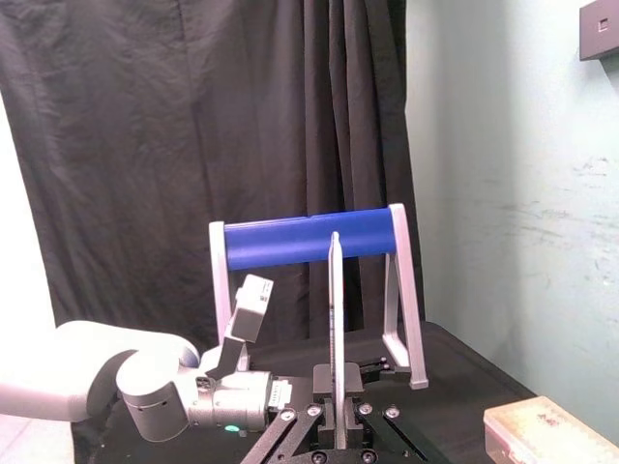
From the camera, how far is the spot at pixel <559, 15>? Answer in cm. 71.6
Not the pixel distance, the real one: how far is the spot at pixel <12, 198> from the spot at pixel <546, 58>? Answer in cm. 167.5
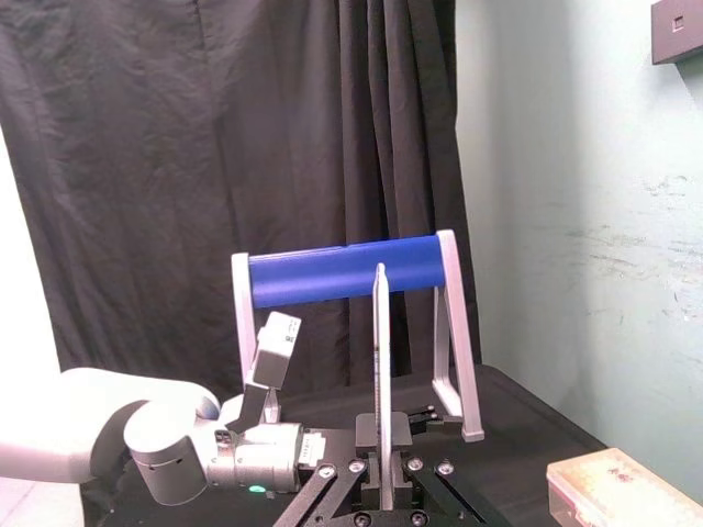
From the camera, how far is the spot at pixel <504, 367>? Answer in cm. 132.1
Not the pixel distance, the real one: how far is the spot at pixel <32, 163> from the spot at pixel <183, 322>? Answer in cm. 68.9
